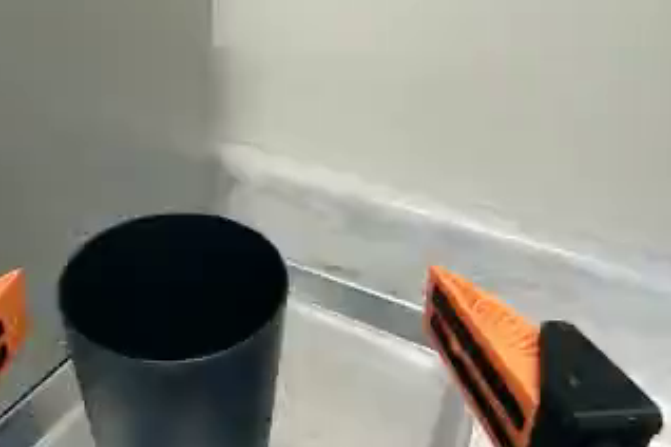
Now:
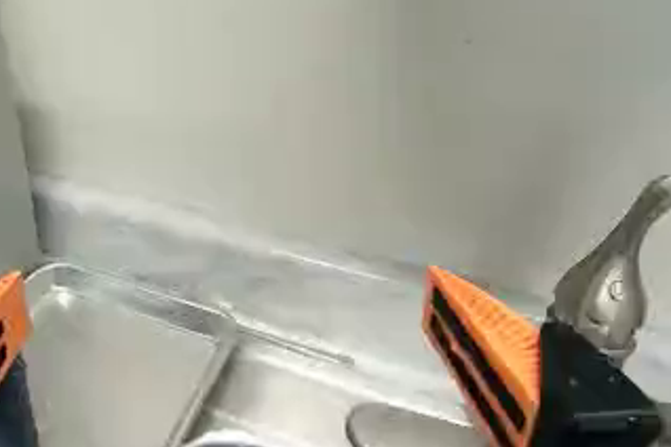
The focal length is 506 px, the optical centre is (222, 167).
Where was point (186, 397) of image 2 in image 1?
[431, 442]
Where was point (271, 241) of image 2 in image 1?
[531, 233]
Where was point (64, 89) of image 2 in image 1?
[255, 27]
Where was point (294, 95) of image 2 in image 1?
[613, 22]
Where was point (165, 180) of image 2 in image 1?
[377, 145]
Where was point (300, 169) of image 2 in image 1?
[599, 132]
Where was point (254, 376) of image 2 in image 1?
hidden
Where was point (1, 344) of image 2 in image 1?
on the gripper
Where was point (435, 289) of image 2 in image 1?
on the gripper
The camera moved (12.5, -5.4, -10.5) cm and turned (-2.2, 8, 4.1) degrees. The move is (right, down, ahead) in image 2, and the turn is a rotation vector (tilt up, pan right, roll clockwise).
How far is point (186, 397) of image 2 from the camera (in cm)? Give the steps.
Match in image 1: (431, 442)
Lens distortion: small
With the camera's turn undone = (431, 442) rotated by (2.2, -8, -4.1) degrees = (366, 393)
Parallax in x = 366 - 186 = 180 px
Pixels from centre = 366 - 222 = 144 px
Depth = (focal length · move right - pixels from centre · move ahead) / parallax = (506 · 12.5 - 144 · (-10.5)) / 180 = (6325 - (-1512)) / 180 = 7837 / 180 = 43.5 cm
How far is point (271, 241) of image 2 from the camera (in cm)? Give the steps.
Match in image 1: (531, 233)
Lens distortion: small
With the camera's turn undone = (531, 233) rotated by (2.2, -8, -4.1) degrees = (443, 191)
Parallax in x = 443 - 271 = 172 px
Pixels from centre = 443 - 222 = 221 px
Depth = (focal length · move right - pixels from centre · move ahead) / parallax = (506 · 12.5 - 221 · (-10.5)) / 172 = (6325 - (-2320.5)) / 172 = 8645.5 / 172 = 50.3 cm
